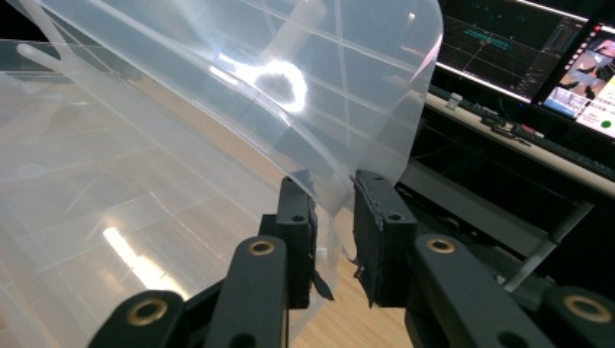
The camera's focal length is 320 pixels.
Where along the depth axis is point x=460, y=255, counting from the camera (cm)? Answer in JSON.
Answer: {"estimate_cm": 6.6}
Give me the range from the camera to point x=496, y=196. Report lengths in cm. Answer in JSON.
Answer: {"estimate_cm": 179.3}
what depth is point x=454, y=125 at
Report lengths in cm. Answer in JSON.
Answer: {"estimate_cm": 102.3}
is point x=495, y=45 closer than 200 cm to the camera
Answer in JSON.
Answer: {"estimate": true}
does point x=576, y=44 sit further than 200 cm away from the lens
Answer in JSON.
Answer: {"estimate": false}
